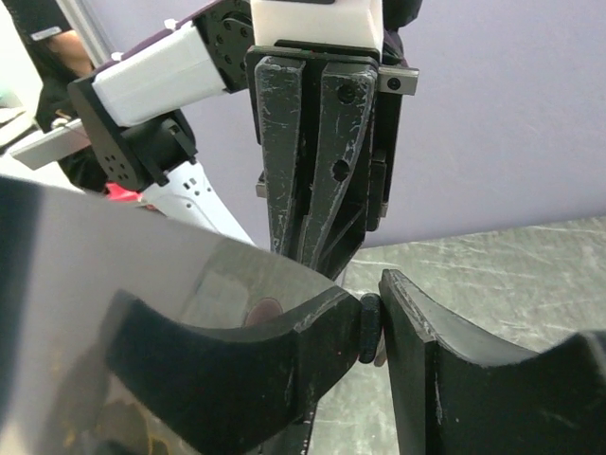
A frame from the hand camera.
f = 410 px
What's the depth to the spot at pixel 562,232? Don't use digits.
Six hundred fifty-nine millimetres
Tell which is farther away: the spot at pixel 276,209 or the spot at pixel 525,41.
The spot at pixel 525,41
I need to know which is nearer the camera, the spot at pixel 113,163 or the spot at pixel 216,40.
The spot at pixel 216,40
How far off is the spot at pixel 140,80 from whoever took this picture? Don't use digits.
Three hundred seventy-five millimetres
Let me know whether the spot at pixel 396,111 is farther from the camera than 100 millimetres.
Yes
